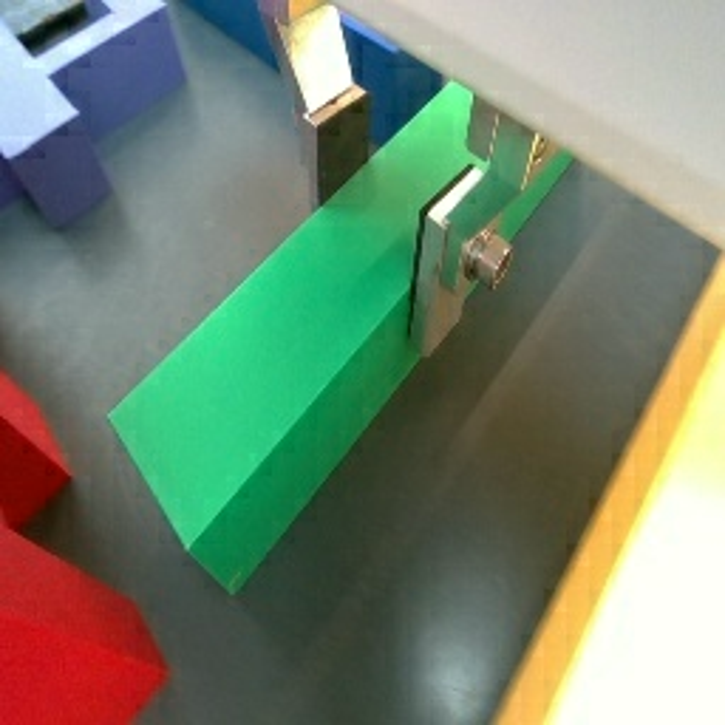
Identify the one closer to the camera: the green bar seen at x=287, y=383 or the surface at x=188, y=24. The green bar seen at x=287, y=383 is the nearer one.
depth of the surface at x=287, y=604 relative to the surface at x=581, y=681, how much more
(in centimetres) I'd say 5.9 centimetres.
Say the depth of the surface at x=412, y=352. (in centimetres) Roughly 15.4 centimetres from the viewpoint.
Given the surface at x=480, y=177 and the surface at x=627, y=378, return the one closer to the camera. That's the surface at x=480, y=177.
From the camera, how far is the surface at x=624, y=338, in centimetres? I'd say 15.7 centimetres.
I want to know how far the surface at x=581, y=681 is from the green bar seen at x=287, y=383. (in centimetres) Estimated: 8.6 centimetres.
